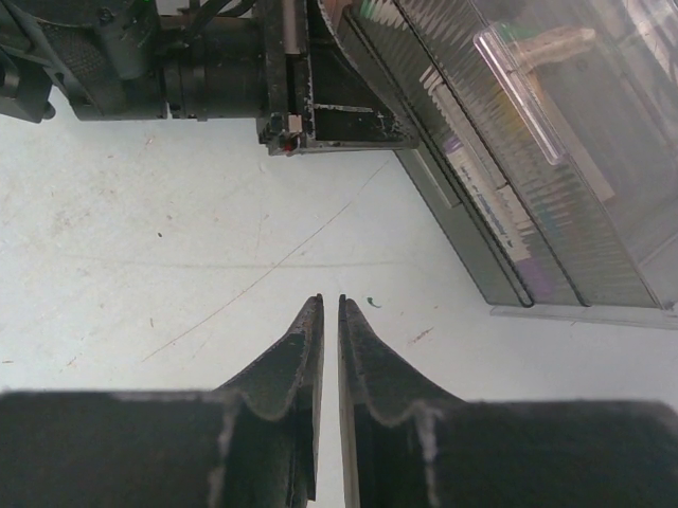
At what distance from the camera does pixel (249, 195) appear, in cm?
33.9
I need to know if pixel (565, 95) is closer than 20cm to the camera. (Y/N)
N.
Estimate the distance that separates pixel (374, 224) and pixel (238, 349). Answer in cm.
13.7
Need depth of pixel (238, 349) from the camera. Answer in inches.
12.9
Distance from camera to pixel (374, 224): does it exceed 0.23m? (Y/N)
Y.
